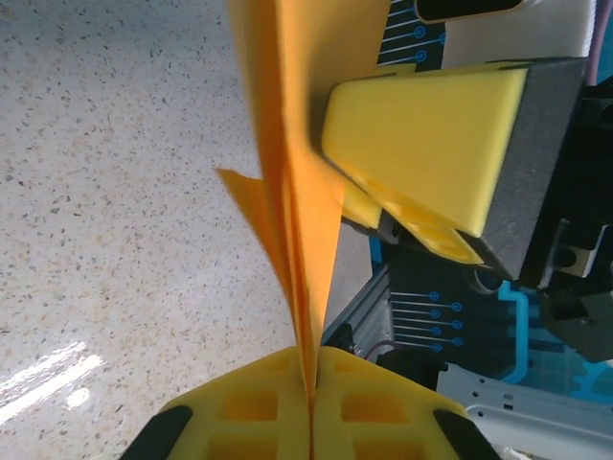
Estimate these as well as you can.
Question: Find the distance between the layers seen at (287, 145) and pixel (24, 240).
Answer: About 17.7 centimeters

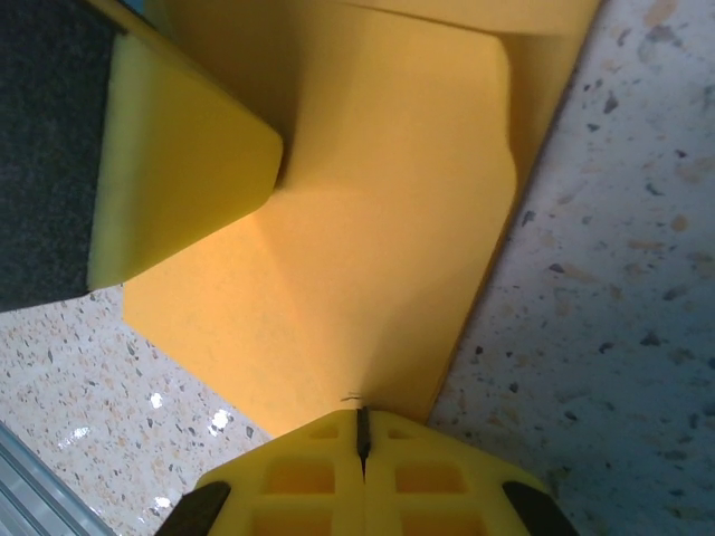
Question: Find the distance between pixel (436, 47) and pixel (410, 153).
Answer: About 1.7 centimeters

